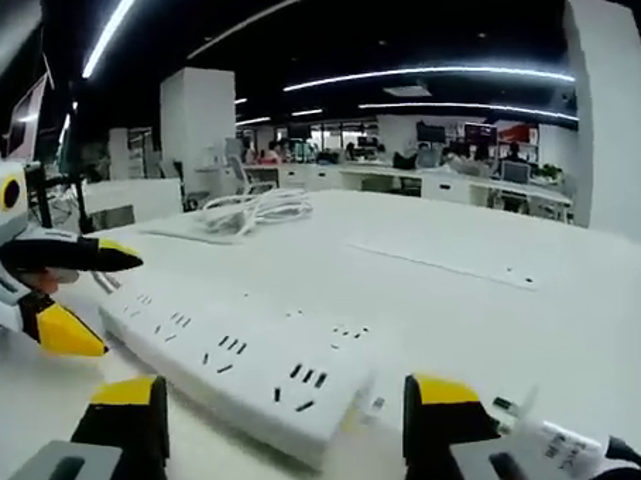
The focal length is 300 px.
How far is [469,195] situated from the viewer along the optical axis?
6.751ft

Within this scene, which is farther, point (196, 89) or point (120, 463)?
point (196, 89)

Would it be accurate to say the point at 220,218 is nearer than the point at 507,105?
Yes

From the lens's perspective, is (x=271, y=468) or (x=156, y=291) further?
(x=156, y=291)

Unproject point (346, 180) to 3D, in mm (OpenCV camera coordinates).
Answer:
(256, -575, 2830)

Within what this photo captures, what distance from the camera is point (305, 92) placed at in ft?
16.95

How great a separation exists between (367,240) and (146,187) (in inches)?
75.87

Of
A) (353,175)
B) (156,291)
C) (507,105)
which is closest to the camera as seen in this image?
(156,291)

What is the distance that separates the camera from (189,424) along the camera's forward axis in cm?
11.7

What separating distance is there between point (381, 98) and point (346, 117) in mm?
793

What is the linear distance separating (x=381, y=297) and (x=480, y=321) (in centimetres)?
9.1

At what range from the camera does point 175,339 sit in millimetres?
147

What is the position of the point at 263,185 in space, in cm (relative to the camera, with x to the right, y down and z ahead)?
(-62.0, -60.2, 320.7)

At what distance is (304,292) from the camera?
26.9 centimetres

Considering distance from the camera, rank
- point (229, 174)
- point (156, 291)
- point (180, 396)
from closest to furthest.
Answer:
point (180, 396) → point (156, 291) → point (229, 174)

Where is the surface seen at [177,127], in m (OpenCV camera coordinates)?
(-2.216, -1.817, 4.107)

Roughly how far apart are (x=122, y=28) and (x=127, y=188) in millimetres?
2724

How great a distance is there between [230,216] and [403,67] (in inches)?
192.73

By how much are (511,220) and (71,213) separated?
2.23 m

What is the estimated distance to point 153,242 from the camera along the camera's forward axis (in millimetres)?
431

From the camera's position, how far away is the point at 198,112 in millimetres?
4110

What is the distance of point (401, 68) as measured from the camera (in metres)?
4.21

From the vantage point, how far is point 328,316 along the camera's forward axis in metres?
0.23
